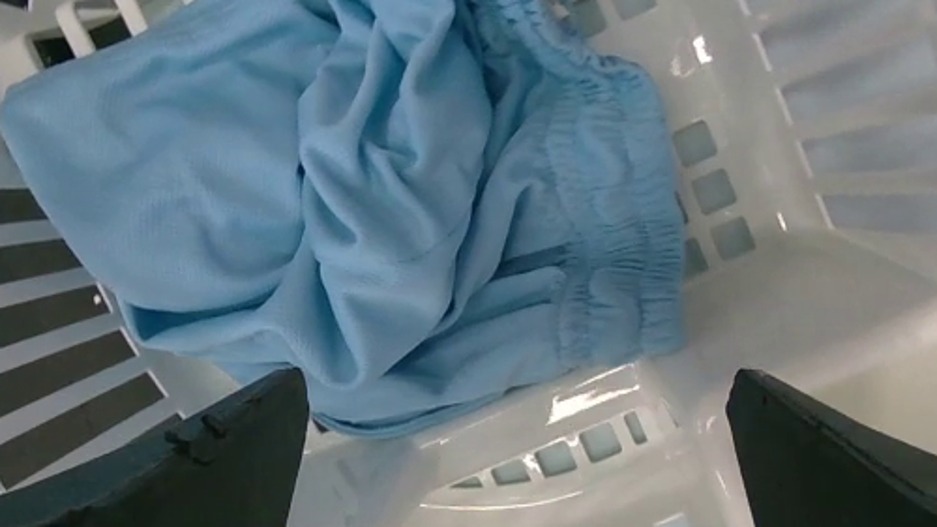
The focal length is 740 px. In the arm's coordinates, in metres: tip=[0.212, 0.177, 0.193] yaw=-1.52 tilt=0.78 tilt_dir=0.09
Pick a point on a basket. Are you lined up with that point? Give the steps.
Basket: pixel (872, 29)
Spot straight below the gripper: (534, 309)
Offset right in the image ≈ 0.097 m
Offset up in the image ≈ 0.085 m
Image right, in the arm's axes = (cos(yaw), sin(yaw)) = (cos(-1.52), sin(-1.52)) = (0.051, -0.999)
Image up, in the arm's axes = (-sin(yaw), cos(yaw)) = (0.999, 0.051)
Move = offset right · image right + offset up · image up = 0.097 · (0.051, -0.999) + 0.085 · (0.999, 0.051) = (0.090, -0.093) m
Goal = tip + move = (0.212, 0.177) + (0.090, -0.093) = (0.302, 0.084) m
Distance to move = √(0.090² + (-0.093)²) = 0.129 m
Lined up (within 0.02 m)? 0.129 ≥ 0.02, so no
